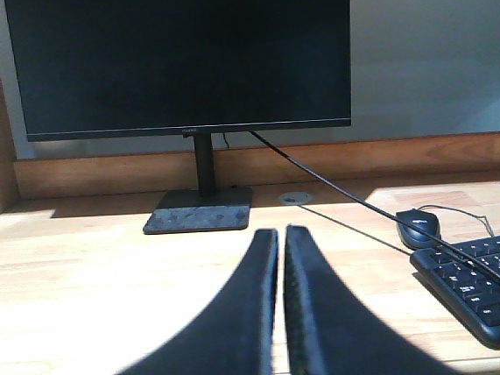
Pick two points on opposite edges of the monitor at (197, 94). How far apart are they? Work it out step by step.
Real span ≈ 52.5 cm
Edge pixels: (18, 94), (350, 94)
Span in pixels = 350 − 18 = 332 px
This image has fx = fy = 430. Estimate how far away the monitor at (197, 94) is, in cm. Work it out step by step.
Distance from the camera = focal length × real span / span in pixels = 430 × 52.5 / 332 = 68.0 cm
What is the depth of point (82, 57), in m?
0.676
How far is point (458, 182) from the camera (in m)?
0.870
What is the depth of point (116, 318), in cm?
50.3
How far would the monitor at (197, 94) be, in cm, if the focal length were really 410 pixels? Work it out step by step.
Distance from the camera = focal length × real span / span in pixels = 410 × 52.5 / 332 = 64.8 cm
